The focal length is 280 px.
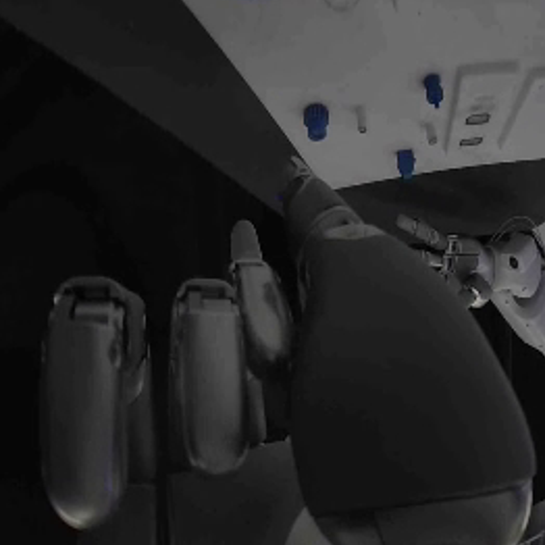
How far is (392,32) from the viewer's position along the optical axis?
0.474ft

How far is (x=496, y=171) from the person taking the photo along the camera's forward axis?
0.295m

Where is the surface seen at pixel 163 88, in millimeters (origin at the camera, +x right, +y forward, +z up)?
(-91, 199, 117)

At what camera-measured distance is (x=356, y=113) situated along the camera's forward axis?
0.225 meters

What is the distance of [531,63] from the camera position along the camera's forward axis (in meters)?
0.130

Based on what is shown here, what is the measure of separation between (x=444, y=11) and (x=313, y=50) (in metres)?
0.089

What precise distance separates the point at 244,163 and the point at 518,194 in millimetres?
450

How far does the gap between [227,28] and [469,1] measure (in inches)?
5.72

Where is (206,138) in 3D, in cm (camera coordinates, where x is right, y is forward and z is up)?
(-6.7, 26.5, 10.7)

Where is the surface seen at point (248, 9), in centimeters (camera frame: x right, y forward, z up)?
(-1.8, 13.8, 12.4)

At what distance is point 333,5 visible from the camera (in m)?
0.133

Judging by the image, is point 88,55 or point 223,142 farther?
point 223,142

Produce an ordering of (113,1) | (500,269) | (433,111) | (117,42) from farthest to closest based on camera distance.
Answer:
(500,269) → (433,111) → (117,42) → (113,1)

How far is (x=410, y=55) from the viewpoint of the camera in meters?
0.159

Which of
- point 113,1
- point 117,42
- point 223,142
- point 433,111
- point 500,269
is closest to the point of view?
point 113,1

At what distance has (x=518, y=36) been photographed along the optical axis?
0.116m

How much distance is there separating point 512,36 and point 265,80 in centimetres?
18.4

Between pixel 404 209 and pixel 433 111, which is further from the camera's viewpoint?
pixel 404 209

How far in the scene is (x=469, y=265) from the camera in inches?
16.55

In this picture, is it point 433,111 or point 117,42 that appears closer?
point 117,42

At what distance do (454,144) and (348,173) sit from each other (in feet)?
0.427

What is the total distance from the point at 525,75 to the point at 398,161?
150mm

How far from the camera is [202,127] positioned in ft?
0.817
